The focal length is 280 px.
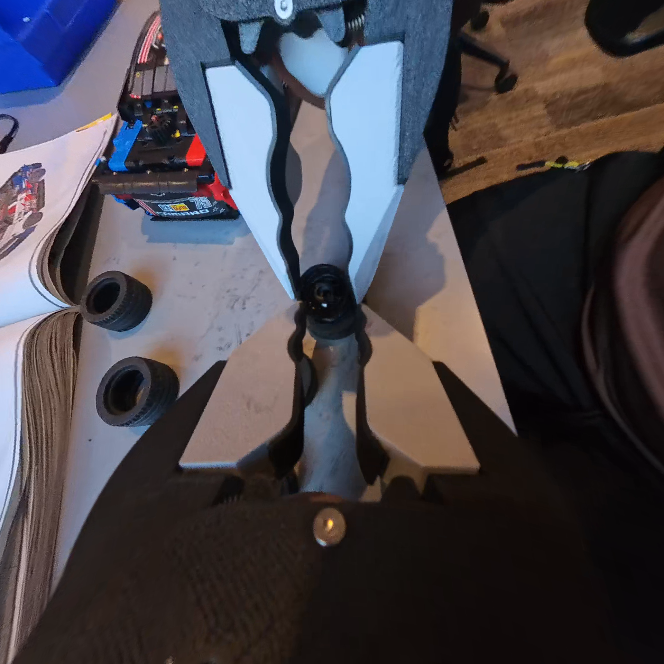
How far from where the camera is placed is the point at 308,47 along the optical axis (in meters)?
0.10

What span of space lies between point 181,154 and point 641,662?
460 mm

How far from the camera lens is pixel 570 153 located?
90.4 centimetres

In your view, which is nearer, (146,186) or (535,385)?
(146,186)

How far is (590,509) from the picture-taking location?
0.727ft

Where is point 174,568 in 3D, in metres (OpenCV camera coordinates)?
(-0.025, 0.038, 0.045)

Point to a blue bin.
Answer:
(46, 39)

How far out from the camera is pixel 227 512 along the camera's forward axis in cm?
5.2

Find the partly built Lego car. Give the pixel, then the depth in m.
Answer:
[168,158], 0.196 m

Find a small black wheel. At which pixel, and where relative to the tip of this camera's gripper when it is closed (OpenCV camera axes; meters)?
[325, 293], offset (-0.003, -0.006, 0.001)

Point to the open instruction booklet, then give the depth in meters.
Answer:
(36, 215), 0.273 meters

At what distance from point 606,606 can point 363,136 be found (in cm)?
33.6

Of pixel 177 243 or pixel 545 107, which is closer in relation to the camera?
pixel 177 243

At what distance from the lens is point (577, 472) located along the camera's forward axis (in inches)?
9.34

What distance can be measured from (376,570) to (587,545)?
0.28 meters

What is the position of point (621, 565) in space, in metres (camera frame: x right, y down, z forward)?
(0.209, 0.169, 0.201)

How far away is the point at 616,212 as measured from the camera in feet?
0.76

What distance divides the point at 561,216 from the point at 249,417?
1.056 ft

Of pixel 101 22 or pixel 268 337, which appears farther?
pixel 101 22

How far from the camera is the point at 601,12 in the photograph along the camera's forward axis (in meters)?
0.21

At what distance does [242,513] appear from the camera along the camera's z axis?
0.169 feet
